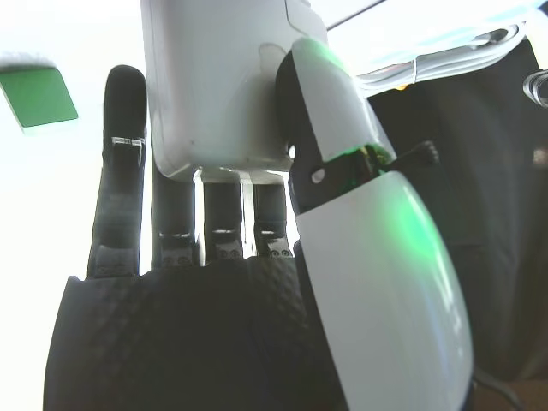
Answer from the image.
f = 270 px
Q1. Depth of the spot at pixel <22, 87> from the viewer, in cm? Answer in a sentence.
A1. The estimated depth of the spot at pixel <22, 87> from the camera is 15.1 centimetres.

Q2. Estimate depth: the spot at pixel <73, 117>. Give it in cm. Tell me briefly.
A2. The depth of the spot at pixel <73, 117> is 16.3 centimetres.

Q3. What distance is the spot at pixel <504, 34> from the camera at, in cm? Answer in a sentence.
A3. The spot at pixel <504, 34> has a depth from the camera of 25.6 centimetres.

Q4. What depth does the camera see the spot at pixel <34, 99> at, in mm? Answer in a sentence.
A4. Seen from the camera, the spot at pixel <34, 99> lies at a depth of 154 millimetres.

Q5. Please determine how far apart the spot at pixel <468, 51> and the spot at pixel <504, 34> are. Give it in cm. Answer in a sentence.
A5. The vector from the spot at pixel <468, 51> to the spot at pixel <504, 34> has a length of 3.2 centimetres.

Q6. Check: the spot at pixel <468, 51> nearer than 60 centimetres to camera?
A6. Yes

